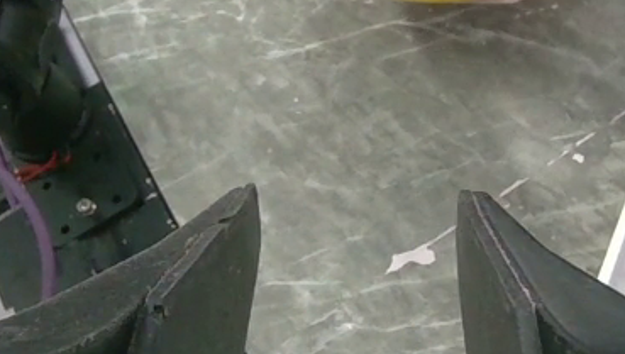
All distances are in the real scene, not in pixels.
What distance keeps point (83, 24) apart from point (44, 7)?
0.138 meters

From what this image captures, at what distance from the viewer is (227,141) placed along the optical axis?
0.551 m

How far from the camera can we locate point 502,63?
530 mm

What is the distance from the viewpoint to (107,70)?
0.601 meters

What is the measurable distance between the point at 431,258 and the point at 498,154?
8.7 cm

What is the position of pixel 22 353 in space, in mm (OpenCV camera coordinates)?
(-26, 16, 72)

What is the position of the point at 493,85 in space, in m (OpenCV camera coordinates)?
(0.133, -0.067, 0.524)

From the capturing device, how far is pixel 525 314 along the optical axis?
8.2 centimetres

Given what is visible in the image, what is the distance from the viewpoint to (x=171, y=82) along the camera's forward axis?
0.583 meters

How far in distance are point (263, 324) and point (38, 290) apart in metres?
0.159

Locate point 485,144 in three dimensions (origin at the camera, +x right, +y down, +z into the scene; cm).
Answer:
(12.2, -2.3, 50.8)

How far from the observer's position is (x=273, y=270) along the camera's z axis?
0.504 metres

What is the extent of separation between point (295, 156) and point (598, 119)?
0.217m

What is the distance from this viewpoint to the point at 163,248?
0.112 meters

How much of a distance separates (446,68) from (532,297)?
1.530 feet

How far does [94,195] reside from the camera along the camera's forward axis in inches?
21.39

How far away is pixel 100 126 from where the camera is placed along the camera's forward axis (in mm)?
568

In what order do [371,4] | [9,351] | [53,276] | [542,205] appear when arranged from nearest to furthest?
[9,351] < [542,205] < [53,276] < [371,4]

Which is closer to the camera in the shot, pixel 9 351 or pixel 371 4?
pixel 9 351

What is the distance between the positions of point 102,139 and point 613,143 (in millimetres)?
370

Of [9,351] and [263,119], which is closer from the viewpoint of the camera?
[9,351]

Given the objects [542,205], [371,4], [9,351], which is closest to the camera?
[9,351]

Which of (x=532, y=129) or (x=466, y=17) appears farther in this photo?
(x=466, y=17)
